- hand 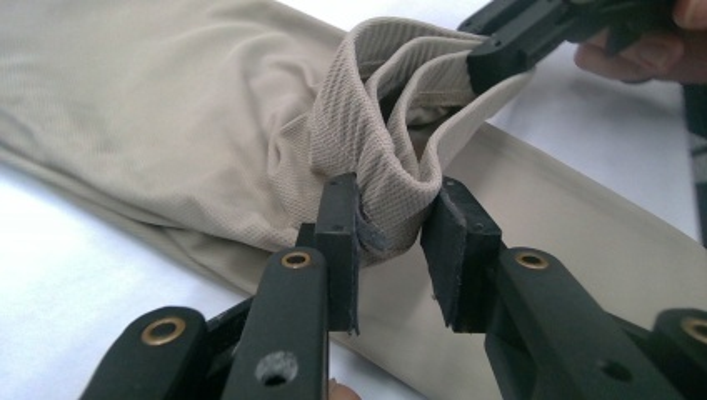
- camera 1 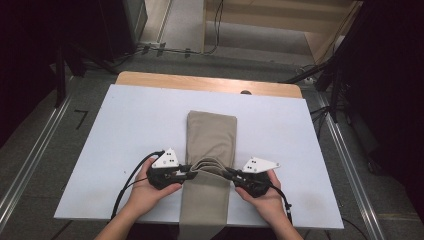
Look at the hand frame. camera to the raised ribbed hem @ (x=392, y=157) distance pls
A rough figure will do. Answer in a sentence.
The raised ribbed hem @ (x=392, y=157) sits 0.10 m from the camera.
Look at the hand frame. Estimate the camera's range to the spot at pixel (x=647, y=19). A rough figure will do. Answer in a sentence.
From where the picture was taken, the spot at pixel (x=647, y=19) is about 0.16 m away.
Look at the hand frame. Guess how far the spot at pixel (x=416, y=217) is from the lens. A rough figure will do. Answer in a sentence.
Relative to the camera, the spot at pixel (x=416, y=217) sits at a depth of 0.10 m.
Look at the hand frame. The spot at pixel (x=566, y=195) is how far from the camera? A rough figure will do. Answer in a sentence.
The distance between the camera and the spot at pixel (x=566, y=195) comes out to 0.18 m.
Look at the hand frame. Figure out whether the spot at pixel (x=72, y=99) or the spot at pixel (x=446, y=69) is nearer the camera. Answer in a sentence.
Looking at the spot at pixel (x=446, y=69) and the spot at pixel (x=72, y=99), what sits nearer the lens is the spot at pixel (x=446, y=69).
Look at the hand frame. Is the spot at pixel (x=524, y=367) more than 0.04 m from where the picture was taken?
Yes.
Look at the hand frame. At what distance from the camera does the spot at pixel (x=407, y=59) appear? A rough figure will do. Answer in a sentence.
The depth of the spot at pixel (x=407, y=59) is 0.13 m.
